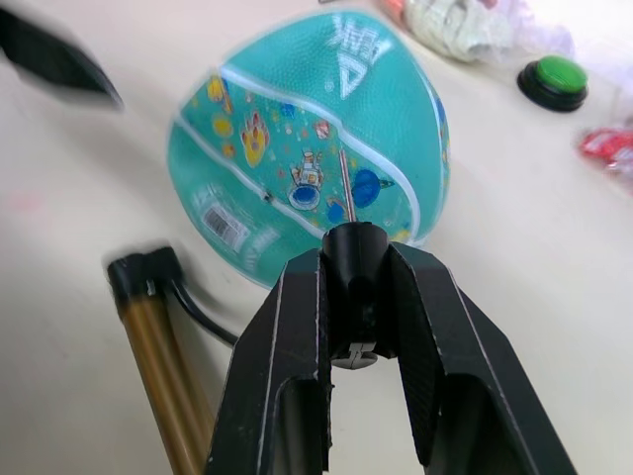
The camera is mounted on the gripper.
depth from camera for point x=430, y=451
Roughly is fine. 66 millimeters.
depth from camera for point x=565, y=144
Roughly is fine. 435 millimeters.
depth from camera for point x=311, y=93
Roughly is fine. 239 millimeters.
depth from camera for point x=627, y=147
Roughly is fine. 413 millimeters.
